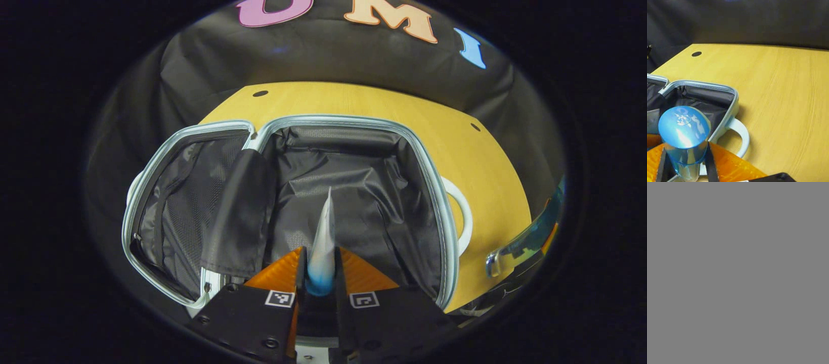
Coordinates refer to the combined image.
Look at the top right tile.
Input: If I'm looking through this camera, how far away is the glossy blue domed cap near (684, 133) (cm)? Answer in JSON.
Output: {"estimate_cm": 8.8}
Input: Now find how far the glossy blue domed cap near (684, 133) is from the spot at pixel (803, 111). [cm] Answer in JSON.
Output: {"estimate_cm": 39.3}
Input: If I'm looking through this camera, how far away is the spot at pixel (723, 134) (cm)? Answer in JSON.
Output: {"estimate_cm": 33.9}
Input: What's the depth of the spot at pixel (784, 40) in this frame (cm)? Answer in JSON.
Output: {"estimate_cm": 67.2}
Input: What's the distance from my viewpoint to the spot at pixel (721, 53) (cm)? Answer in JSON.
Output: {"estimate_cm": 70.8}
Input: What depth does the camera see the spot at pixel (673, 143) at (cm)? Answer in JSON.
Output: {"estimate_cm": 8.4}
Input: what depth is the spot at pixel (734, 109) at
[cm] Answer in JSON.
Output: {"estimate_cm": 36.7}
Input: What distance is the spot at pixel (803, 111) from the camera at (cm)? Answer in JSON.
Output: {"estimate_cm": 40.8}
